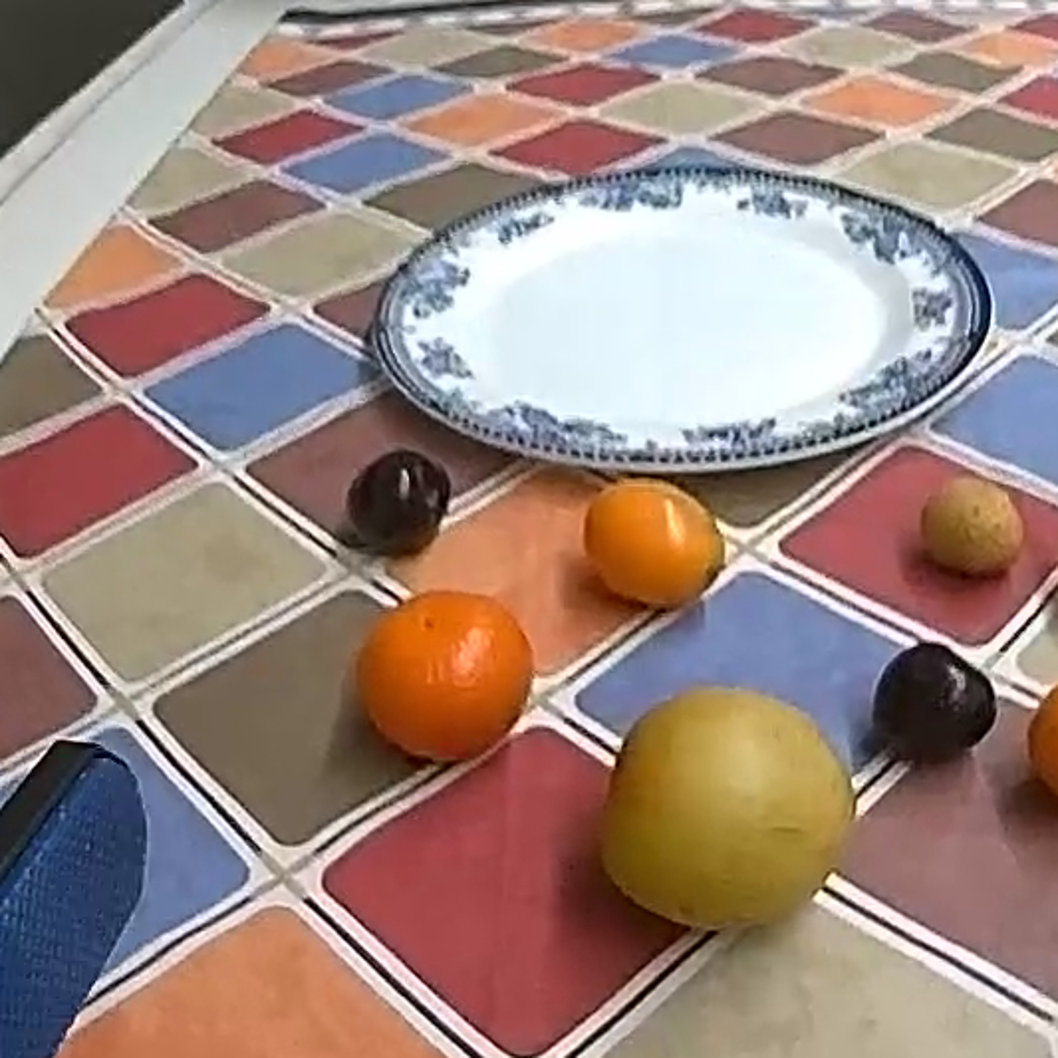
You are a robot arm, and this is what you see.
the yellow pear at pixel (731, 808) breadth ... 4.5 cm.
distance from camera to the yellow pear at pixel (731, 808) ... 21.1 cm.
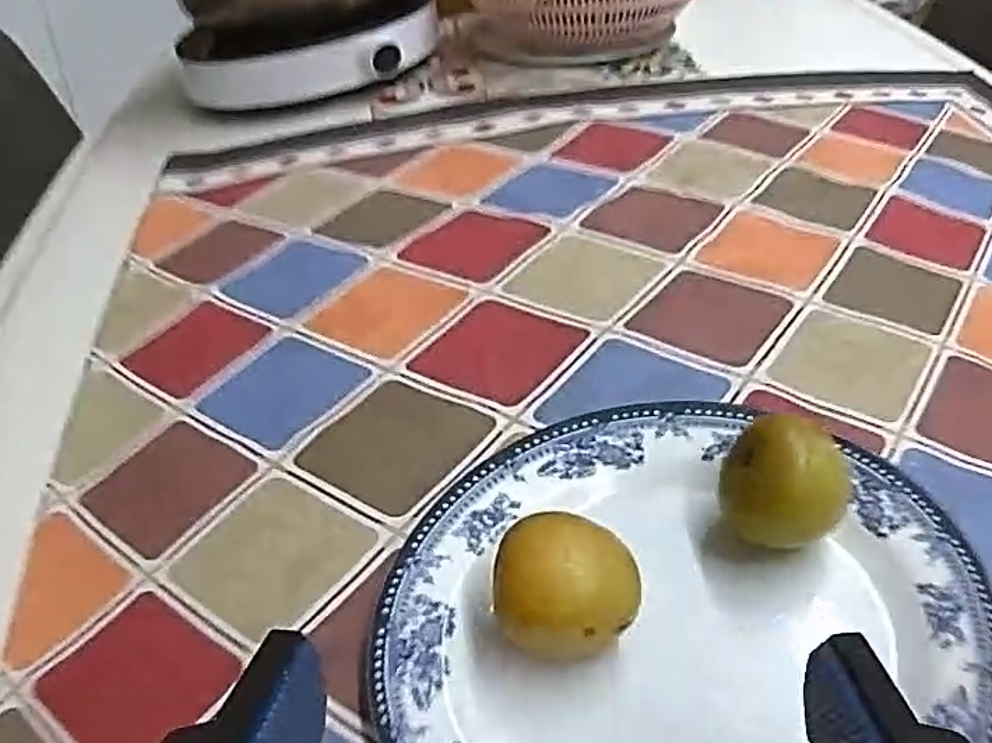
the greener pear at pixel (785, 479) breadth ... 4.8 cm.
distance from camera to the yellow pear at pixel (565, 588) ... 26.0 cm.
